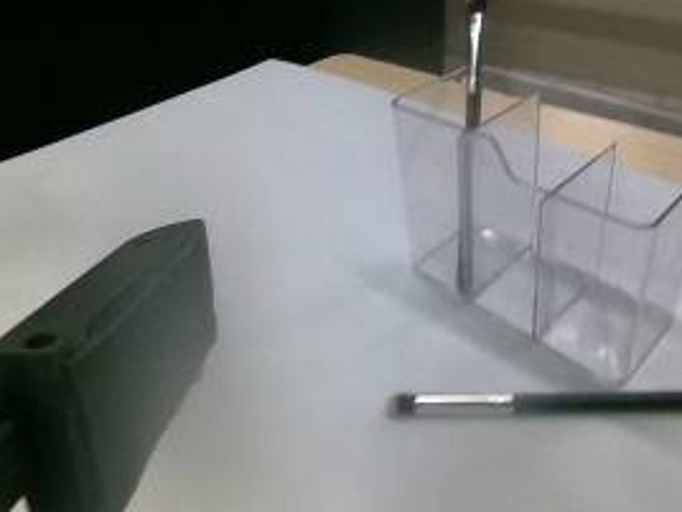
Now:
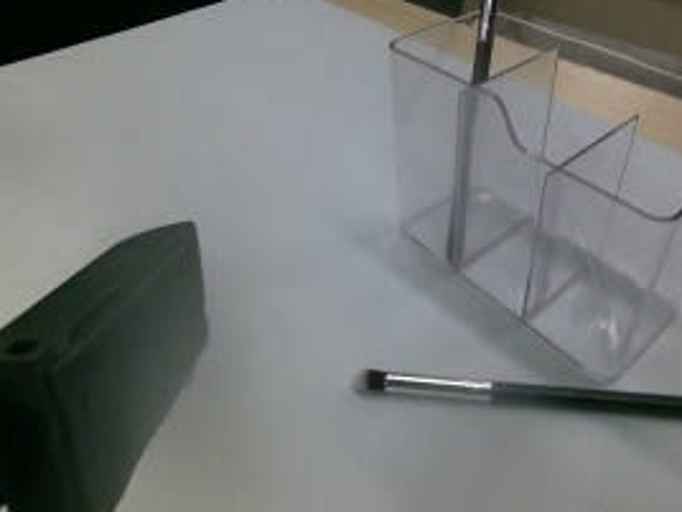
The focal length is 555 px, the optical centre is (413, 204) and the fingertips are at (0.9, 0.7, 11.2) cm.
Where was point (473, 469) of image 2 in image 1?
[503, 473]
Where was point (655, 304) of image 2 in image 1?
[650, 311]
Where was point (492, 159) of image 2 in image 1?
[491, 195]
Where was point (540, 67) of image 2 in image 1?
[524, 111]
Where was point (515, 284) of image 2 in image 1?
[523, 306]
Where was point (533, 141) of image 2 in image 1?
[526, 172]
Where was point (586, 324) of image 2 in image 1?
[592, 336]
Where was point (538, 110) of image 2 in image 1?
[527, 148]
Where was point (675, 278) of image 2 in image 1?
[665, 281]
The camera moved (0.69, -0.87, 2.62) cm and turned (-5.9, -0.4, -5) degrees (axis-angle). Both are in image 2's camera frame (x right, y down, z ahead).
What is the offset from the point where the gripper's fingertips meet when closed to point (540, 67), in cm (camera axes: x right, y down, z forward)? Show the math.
Same point in image 1: (524, 111)
Lens distortion: small
Corrected for the turn = (524, 111) rotated by (5.9, 0.4, 5) degrees = (541, 61)
Shift in y = 61 - 67 = -6 px, too small to triangulate
Depth ≈ 22.4 cm
Right of the camera = (x - centre x) * depth / focal length = (540 - 413) * 22.4 / 555 = 5.1 cm
Down from the camera = (y - centre y) * depth / focal length = (67 - 204) * 22.4 / 555 = -5.5 cm
Offset = (right, down, depth) - fingertips = (5.1, -5.5, 22.4) - (0.9, 0.7, 11.2) = (4.2, -6.2, 11.2) cm
Would closing now pinch that exact spot? no
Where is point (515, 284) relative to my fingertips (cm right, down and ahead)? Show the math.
Same point in image 1: (523, 306)
Lens distortion: small
Corrected for the turn = (523, 306) rotated by (5.9, 0.4, 5) degrees = (519, 257)
Shift in y = 257 - 284 = -27 px
Pixels from centre = 257 - 204 = 53 px
Depth = (focal length * move down - pixels from centre * move ahead) / shift = (555 * (-0.87) - 53 * 2.62) / (-27) = (-482.85 - 138.86) / (-27) = -621.71 / (-27) = 23.0 cm
Right of the camera = (x - centre x) * depth / focal length = (515 - 413) * 23.0 / 555 = 4.2 cm
Down from the camera = (y - centre y) * depth / focal length = (284 - 204) * 23.0 / 555 = 3.3 cm
Offset = (right, down, depth) - fingertips = (4.2, 3.3, 23.0) - (0.9, 0.7, 11.2) = (3.3, 2.6, 11.8) cm
Would closing now pinch that exact spot? no
